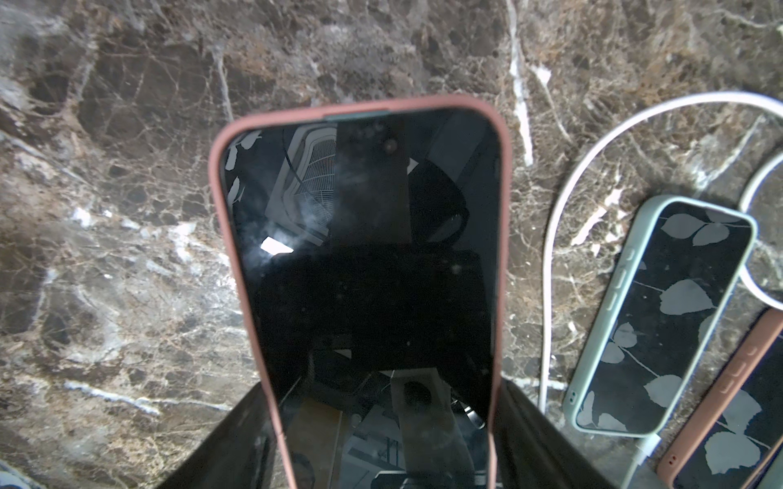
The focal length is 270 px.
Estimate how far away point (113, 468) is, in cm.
15.6
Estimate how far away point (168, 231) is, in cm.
13.3
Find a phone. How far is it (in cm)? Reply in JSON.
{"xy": [686, 250], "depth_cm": 16.0}
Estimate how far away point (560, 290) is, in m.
0.168
